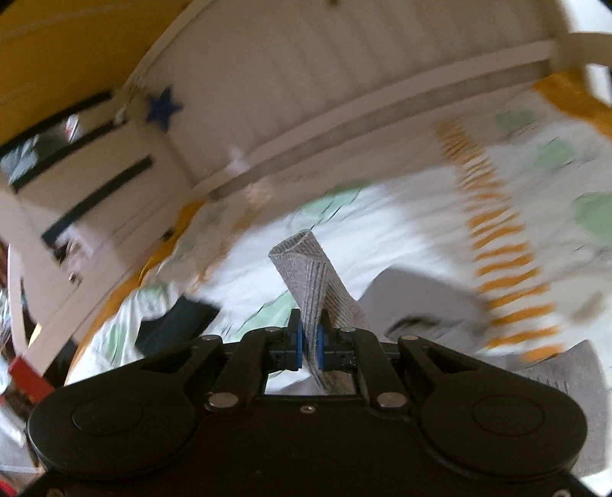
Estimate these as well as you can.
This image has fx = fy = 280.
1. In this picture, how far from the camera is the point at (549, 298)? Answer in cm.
Maybe 25.1 centimeters.
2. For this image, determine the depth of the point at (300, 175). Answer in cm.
It's 111.7 centimeters away.
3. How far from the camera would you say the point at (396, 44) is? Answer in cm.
74.9 centimeters from the camera.
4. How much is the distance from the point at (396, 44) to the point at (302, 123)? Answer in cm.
Roughly 48.5 centimeters.
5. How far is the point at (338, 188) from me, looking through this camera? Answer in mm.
That's 842 millimeters.
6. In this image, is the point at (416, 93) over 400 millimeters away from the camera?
Yes.
